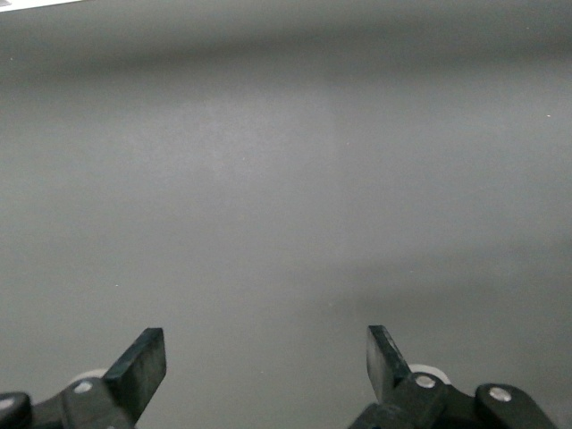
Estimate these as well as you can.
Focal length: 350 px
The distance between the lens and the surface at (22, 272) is 64.8 centimetres.
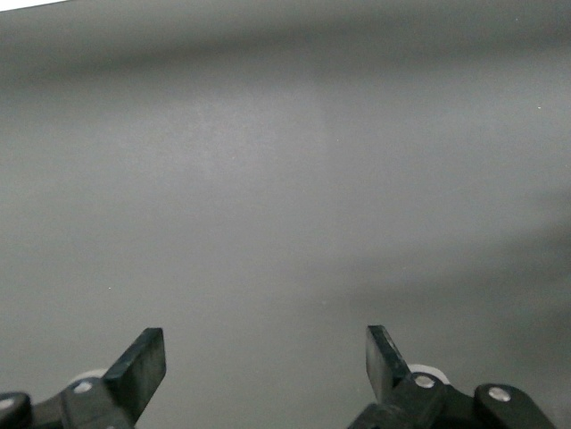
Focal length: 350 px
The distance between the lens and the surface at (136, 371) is 12.3 centimetres.
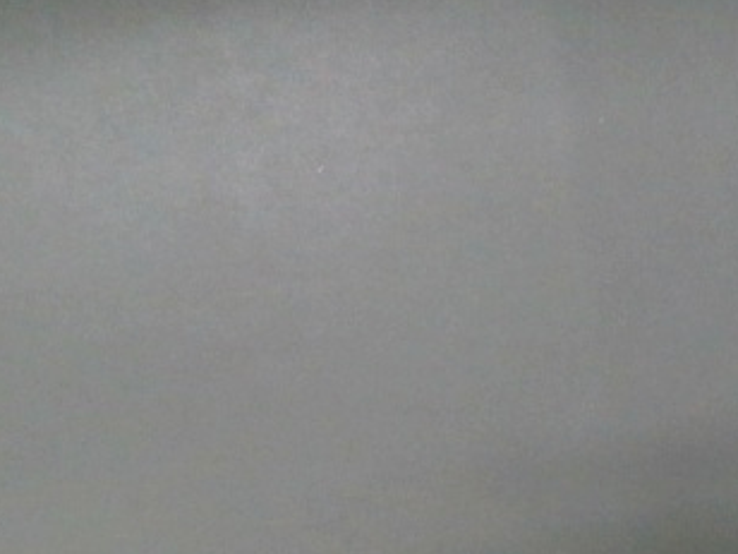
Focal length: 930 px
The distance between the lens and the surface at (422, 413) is 62.1 centimetres.
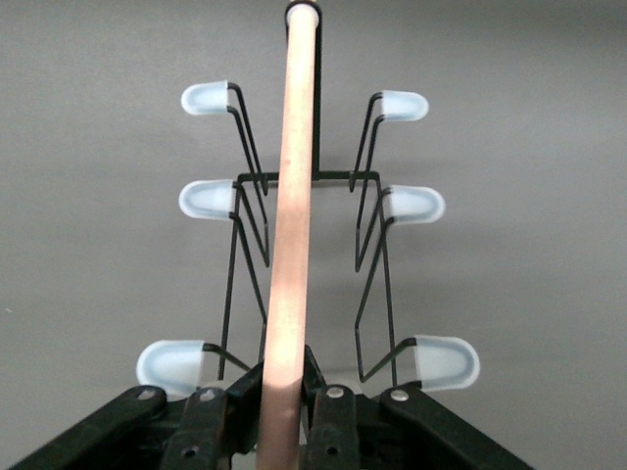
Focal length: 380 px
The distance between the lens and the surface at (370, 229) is 43.0 centimetres.
